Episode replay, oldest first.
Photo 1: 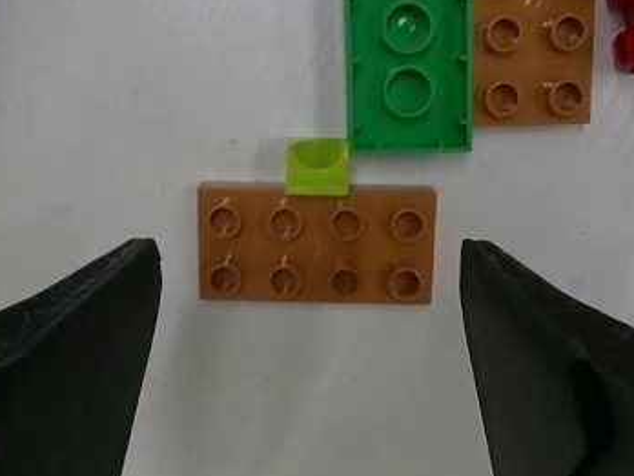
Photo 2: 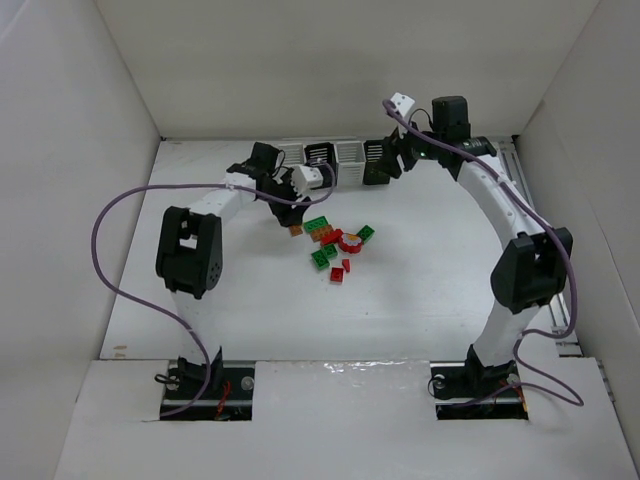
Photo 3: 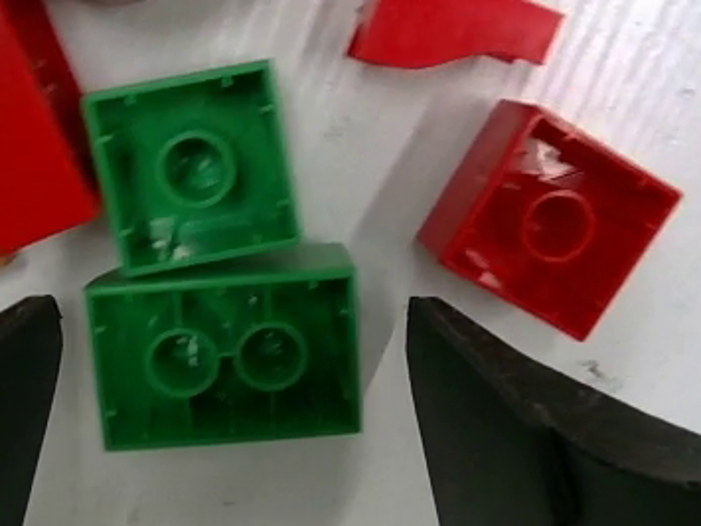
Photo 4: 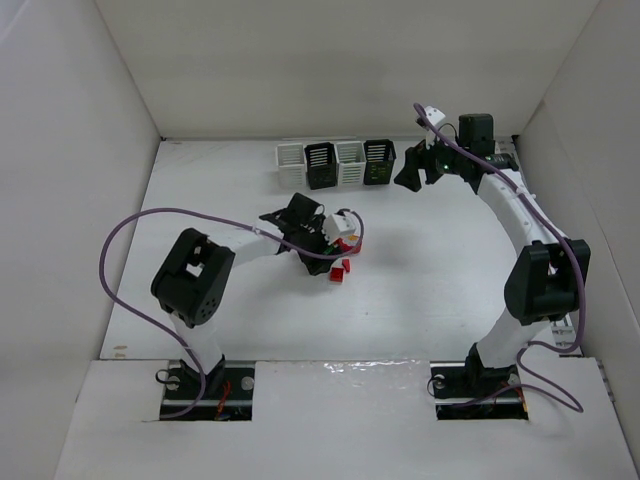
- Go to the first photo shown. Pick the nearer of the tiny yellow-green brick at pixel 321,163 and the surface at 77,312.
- the surface at 77,312
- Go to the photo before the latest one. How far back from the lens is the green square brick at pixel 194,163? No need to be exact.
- 13 centimetres
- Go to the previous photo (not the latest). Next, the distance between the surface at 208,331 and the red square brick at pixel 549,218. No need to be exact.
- 6 centimetres
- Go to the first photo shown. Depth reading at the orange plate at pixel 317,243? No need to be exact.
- 19 centimetres
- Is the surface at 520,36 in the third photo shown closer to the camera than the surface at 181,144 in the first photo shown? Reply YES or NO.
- YES
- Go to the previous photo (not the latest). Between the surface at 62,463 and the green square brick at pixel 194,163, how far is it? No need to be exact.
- 8 centimetres
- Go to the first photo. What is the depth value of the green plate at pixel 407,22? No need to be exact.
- 17 centimetres
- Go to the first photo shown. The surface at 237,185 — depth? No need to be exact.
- 19 centimetres
